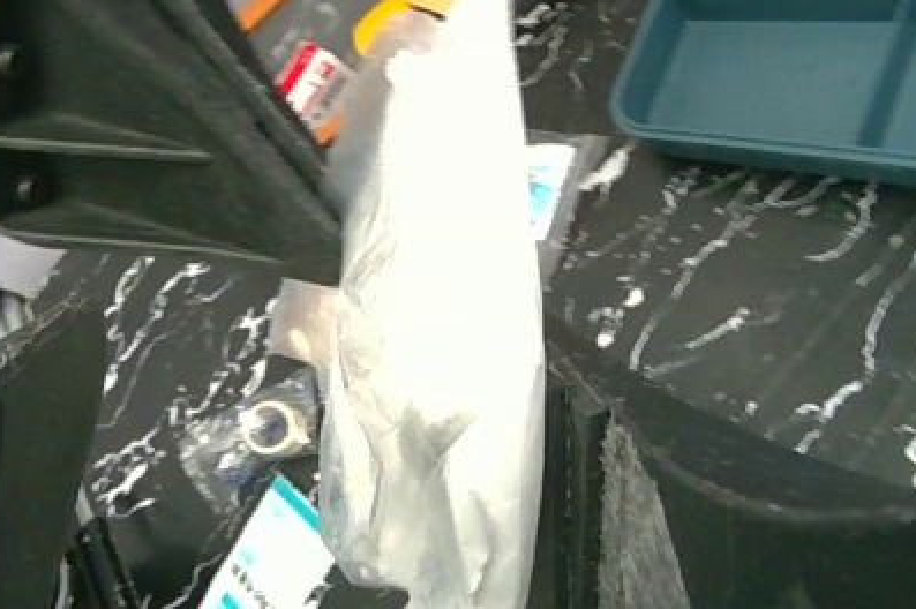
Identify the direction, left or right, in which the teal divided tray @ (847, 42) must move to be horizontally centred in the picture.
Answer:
left
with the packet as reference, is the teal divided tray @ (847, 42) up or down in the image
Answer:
up
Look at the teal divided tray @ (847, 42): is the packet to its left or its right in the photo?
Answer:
left
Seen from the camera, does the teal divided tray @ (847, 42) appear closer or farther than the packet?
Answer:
farther
